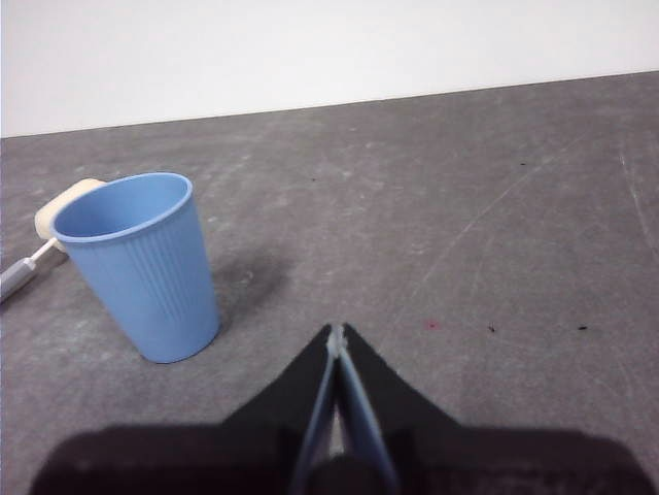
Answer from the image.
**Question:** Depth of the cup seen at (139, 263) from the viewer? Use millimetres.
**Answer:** 260 millimetres, roughly.

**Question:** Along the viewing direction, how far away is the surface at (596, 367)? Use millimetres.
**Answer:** Roughly 256 millimetres from the viewpoint.

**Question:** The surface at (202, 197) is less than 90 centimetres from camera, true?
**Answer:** Yes

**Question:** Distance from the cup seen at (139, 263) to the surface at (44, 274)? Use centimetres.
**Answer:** Approximately 23.3 centimetres.

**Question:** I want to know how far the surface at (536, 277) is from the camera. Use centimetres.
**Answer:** It's about 32.4 centimetres away.

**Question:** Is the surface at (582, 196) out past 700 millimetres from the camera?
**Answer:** No

